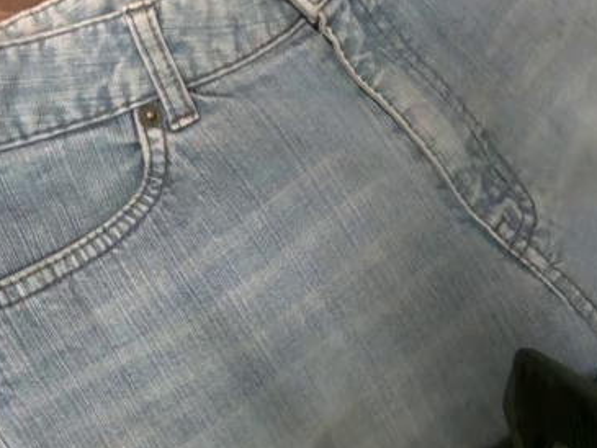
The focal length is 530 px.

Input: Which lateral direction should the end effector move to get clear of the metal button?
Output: right
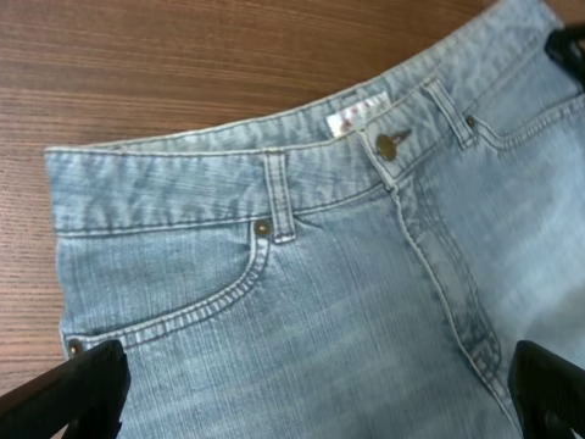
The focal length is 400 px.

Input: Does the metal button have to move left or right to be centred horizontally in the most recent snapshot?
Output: left
